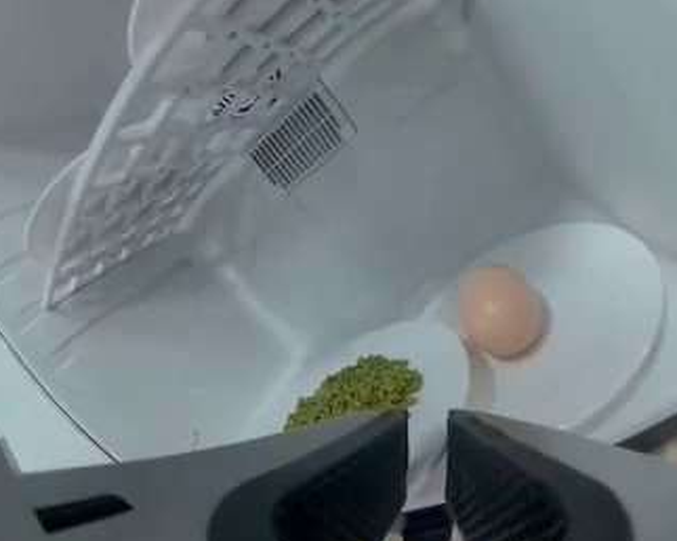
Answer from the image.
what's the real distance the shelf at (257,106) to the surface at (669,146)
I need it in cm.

24.8

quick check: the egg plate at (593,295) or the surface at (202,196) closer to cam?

egg plate at (593,295)

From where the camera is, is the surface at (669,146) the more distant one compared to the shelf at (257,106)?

No.

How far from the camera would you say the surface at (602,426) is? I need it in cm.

8.4

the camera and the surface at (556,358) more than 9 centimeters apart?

Yes.

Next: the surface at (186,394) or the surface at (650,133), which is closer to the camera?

surface at (650,133)

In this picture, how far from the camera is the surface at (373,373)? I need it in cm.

17.9

